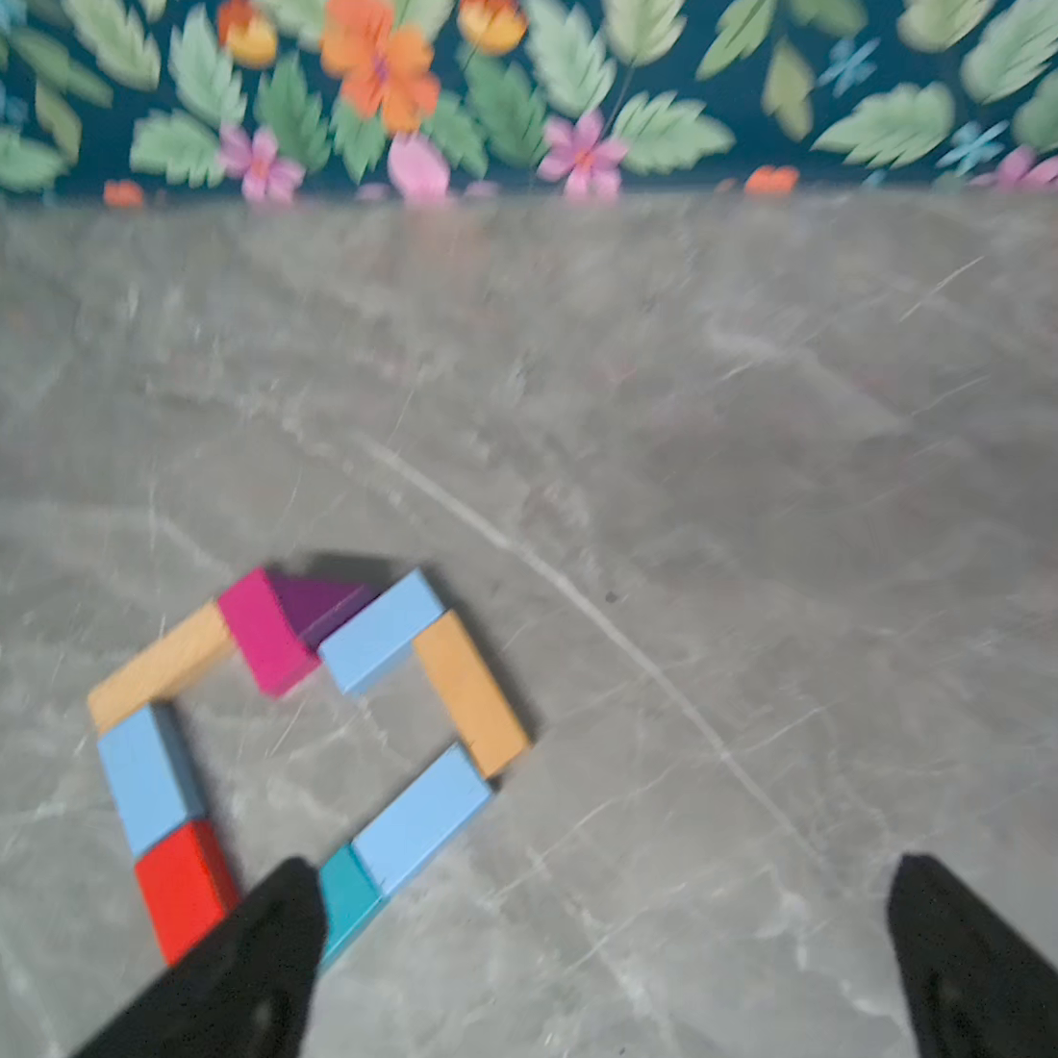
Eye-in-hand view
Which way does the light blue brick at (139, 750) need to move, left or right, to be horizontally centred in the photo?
right

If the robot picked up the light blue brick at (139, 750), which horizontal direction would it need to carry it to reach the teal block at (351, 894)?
right

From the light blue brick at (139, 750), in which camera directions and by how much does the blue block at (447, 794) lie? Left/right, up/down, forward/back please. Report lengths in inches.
right 6.2, then down 0.4, then back 0.9

